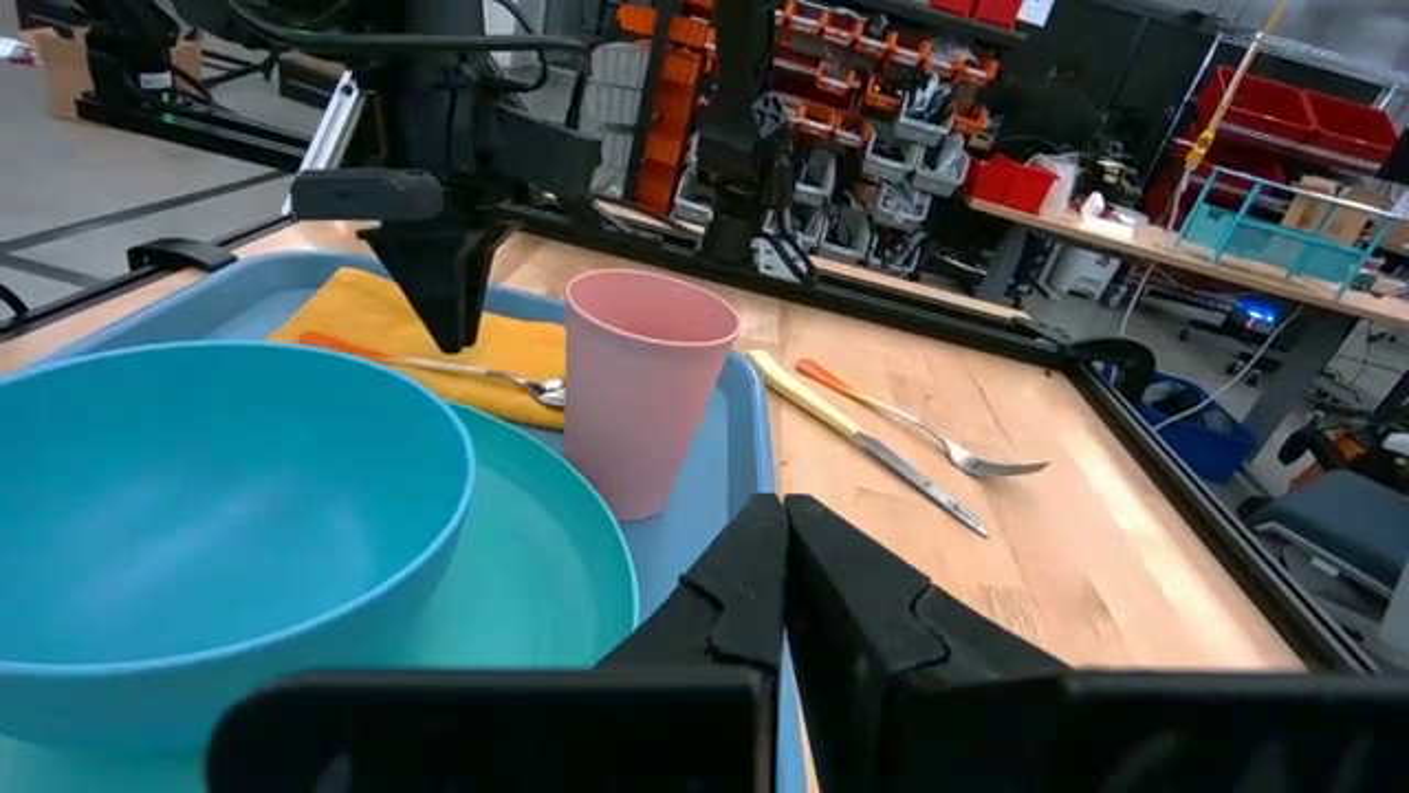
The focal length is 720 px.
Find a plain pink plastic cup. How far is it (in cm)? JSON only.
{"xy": [643, 404], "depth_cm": 30.7}
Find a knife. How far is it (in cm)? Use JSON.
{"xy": [784, 384], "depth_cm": 52.3}
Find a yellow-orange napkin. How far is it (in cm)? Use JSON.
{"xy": [359, 311], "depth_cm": 44.3}
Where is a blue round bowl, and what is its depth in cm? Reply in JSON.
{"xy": [236, 476], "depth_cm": 26.8}
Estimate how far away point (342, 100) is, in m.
0.62
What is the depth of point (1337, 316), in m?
2.48
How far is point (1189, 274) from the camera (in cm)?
220.7
